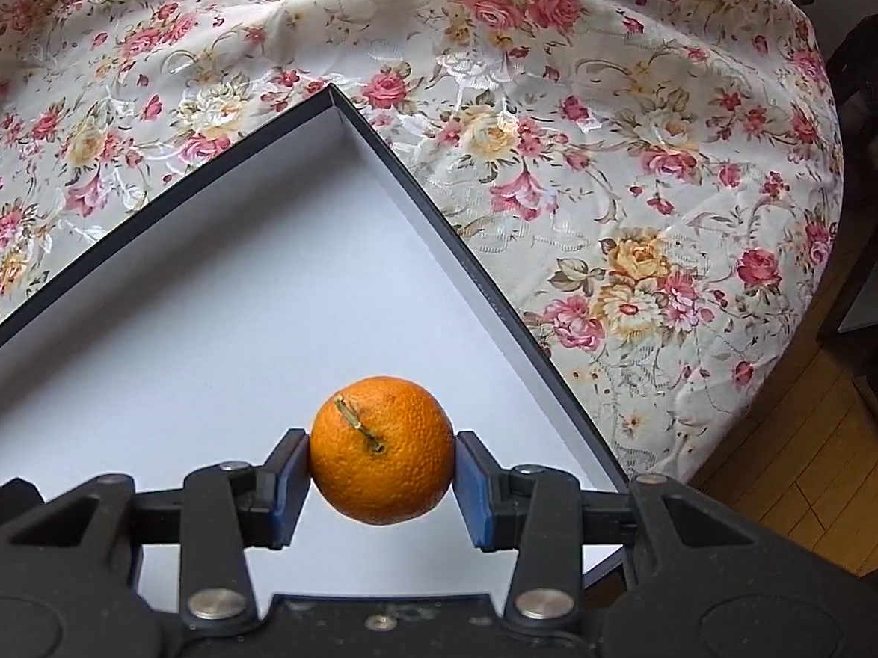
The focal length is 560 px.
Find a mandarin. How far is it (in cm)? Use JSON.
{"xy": [381, 461], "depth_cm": 11.9}
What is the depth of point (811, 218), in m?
0.230
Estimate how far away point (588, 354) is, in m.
0.220
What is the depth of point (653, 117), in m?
0.244
